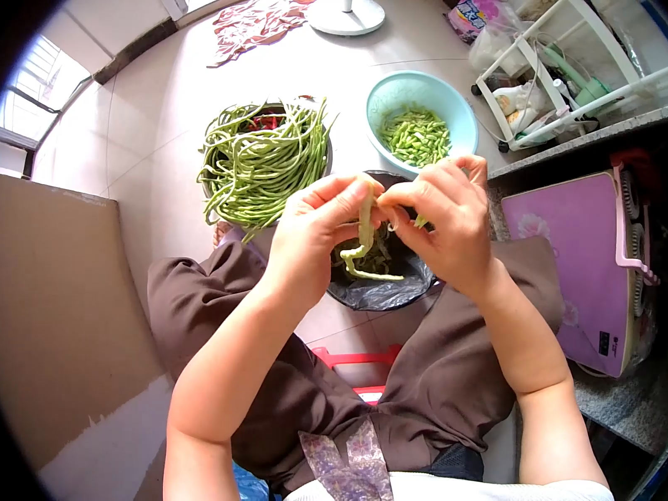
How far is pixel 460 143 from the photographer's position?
2.195ft

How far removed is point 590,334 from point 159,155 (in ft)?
4.55

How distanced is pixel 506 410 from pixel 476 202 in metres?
0.35

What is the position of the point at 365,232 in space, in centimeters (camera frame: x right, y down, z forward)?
(2.9, -1.6, 23.8)

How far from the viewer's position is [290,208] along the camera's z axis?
0.686 ft

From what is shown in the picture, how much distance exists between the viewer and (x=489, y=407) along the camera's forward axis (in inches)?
10.87

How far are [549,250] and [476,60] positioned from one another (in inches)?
33.24

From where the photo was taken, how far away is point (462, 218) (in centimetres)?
15.8

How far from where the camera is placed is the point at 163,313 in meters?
0.24

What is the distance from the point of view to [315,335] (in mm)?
717

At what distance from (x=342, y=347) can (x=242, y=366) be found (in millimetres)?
568

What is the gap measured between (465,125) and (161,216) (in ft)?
3.32

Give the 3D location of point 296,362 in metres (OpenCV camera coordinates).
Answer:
(-0.078, 0.219, 0.468)

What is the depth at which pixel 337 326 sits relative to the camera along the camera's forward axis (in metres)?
0.73

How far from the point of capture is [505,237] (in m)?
0.60

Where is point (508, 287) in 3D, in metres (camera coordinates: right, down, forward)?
(0.165, 0.035, 0.202)

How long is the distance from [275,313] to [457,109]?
78.7 cm

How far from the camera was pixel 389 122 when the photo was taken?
2.399 feet
